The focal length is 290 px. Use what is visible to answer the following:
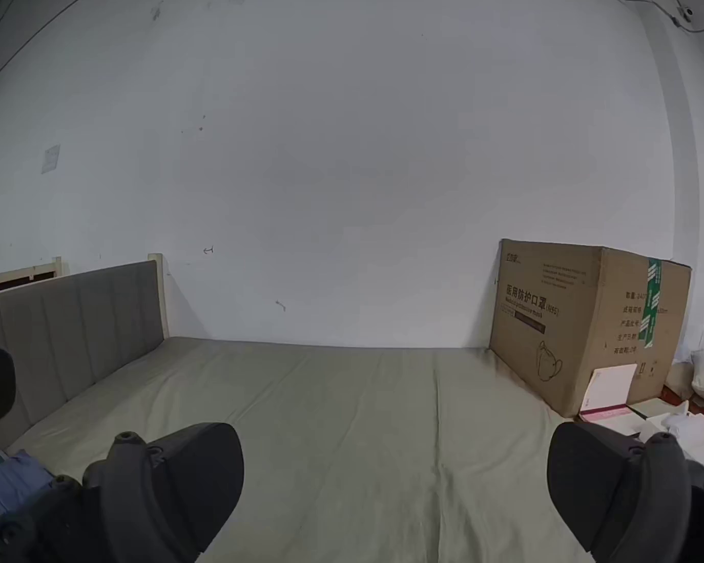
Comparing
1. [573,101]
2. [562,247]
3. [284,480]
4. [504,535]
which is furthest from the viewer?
[573,101]

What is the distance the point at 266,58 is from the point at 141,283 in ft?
3.58

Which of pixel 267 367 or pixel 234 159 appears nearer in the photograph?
pixel 267 367

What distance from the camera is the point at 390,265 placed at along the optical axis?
1159 millimetres

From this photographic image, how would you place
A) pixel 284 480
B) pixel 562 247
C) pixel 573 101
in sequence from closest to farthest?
1. pixel 284 480
2. pixel 562 247
3. pixel 573 101

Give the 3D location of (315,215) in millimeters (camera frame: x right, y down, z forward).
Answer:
(-148, -262, 1138)

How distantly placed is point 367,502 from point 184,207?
50.33 inches

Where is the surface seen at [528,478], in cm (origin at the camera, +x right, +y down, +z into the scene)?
(34.3, 40.1, 42.1)

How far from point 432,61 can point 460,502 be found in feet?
4.93

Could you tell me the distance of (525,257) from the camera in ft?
3.09

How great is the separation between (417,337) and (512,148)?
0.93m

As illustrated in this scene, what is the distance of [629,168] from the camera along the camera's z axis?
96.4 cm

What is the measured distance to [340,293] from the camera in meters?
1.18

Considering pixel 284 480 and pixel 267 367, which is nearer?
pixel 284 480

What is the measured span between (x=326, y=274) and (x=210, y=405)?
26.05 inches

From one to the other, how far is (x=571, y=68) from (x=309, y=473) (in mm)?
1935

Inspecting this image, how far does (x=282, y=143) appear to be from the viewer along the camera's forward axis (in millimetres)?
1096

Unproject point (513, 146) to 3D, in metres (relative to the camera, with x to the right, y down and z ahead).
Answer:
(0.678, -0.601, 1.042)

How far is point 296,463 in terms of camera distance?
51.5 centimetres

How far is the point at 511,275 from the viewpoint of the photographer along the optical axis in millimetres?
1046

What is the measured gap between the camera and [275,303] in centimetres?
119.7

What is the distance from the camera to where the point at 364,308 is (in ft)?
3.90

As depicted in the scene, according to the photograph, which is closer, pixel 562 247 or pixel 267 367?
pixel 562 247
